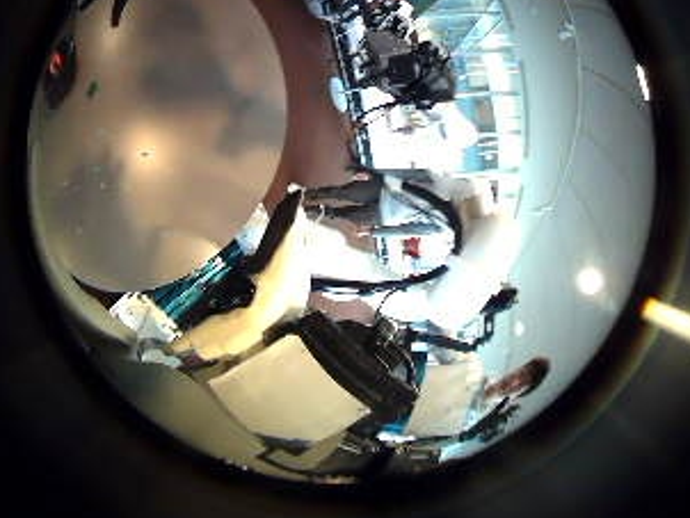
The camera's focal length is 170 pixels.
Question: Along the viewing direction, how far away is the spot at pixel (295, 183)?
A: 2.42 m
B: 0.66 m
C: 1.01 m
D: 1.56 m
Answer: D

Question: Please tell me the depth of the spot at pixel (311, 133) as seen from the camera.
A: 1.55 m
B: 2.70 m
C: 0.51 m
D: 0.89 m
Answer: A

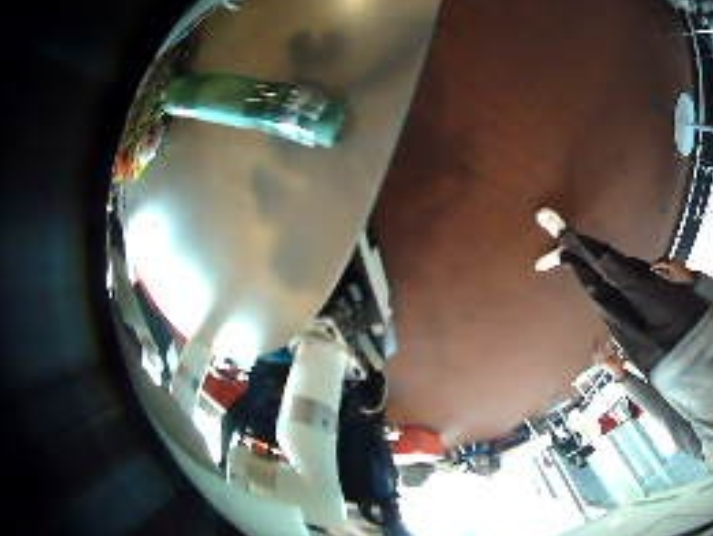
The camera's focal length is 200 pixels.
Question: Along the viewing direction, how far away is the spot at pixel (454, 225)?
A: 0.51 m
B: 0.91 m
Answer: B

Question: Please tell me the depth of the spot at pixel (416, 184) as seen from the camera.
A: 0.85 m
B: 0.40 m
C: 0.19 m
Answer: A

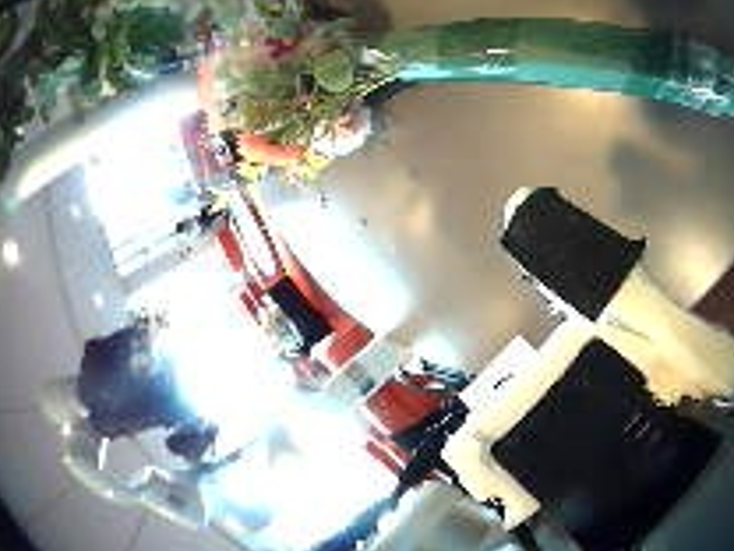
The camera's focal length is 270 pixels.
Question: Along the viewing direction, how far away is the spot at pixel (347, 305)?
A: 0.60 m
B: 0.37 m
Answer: A

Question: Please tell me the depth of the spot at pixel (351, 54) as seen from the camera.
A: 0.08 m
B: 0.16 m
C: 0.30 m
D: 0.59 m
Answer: B

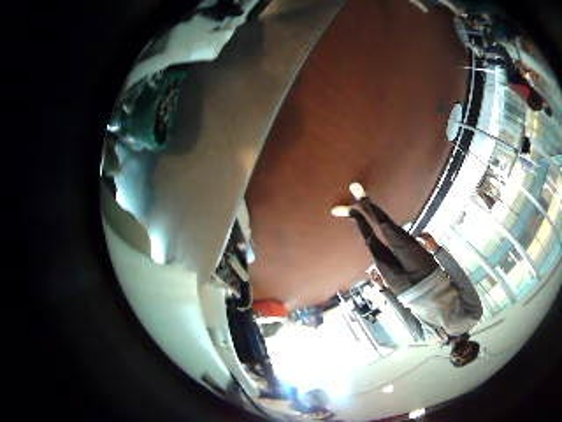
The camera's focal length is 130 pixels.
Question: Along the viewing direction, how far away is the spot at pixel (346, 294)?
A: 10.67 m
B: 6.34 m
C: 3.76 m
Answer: C

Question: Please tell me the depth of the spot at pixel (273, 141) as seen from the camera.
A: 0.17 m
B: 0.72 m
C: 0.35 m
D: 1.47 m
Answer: B

